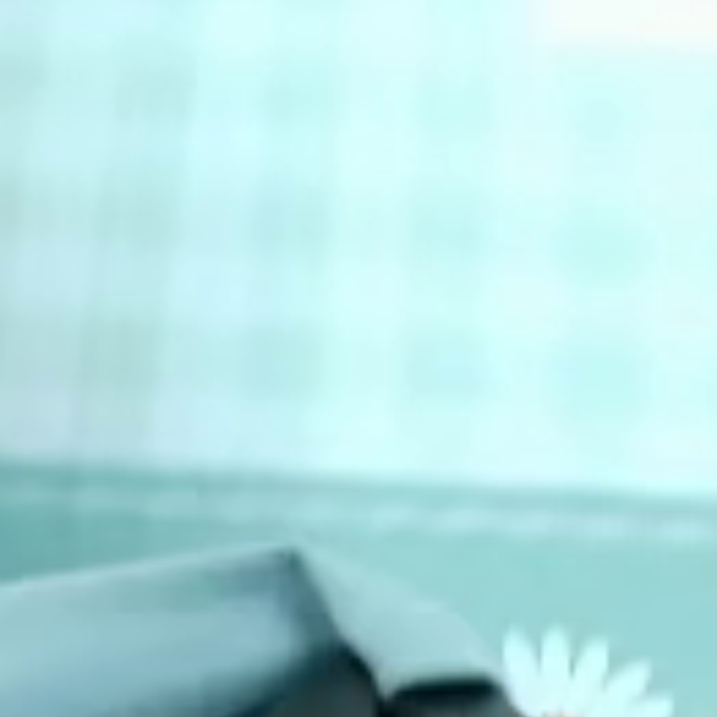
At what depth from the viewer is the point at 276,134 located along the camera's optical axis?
679 millimetres

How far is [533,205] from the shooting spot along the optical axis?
2.182 ft

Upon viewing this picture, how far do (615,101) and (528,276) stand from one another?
11.5cm

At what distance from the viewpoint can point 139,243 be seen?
65.5 cm

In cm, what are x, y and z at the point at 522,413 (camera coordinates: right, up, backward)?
(8.2, -2.7, -62.4)

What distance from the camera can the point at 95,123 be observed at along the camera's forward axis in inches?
26.72

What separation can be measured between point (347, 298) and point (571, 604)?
0.627 feet

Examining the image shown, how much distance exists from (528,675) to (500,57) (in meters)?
0.335

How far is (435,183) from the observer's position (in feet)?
2.197

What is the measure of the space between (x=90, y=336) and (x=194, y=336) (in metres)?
0.052

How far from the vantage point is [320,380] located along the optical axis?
2.068 feet

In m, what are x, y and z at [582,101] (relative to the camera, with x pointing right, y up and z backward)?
(0.122, 0.139, -0.686)

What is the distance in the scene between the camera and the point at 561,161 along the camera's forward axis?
674 mm

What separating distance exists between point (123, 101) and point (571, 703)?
0.389 meters

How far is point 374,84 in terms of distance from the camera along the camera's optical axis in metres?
0.690

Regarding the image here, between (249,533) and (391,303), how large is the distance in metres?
0.139

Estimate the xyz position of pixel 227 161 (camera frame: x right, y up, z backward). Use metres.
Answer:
(-0.069, 0.104, -0.672)

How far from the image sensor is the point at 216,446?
61.9 cm
